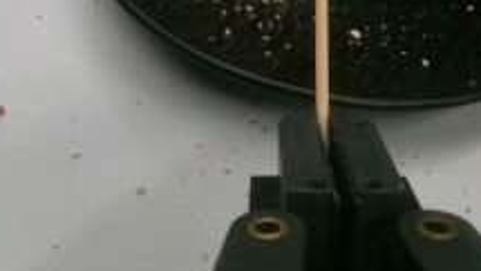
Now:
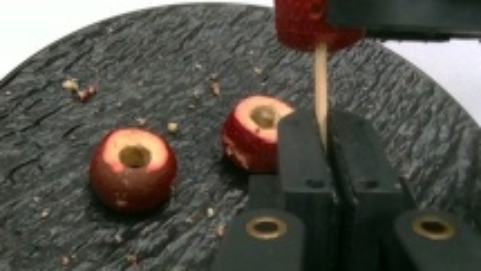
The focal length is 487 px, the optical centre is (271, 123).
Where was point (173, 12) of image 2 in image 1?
out of view
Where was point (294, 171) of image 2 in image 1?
on the gripper
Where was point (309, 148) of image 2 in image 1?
on the gripper
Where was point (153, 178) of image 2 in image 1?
out of view
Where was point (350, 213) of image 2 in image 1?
on the gripper
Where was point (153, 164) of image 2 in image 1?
out of view
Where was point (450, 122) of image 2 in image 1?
out of view
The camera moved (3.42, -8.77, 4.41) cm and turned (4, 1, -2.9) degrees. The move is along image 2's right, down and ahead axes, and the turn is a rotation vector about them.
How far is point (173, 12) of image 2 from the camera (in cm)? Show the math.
Same point in image 1: out of view, so can't triangulate
Depth by eye ≈ 23.4 cm
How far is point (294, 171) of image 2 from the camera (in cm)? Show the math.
Same point in image 1: it moves with the camera, so can't triangulate
Depth by eye ≈ 8.1 cm
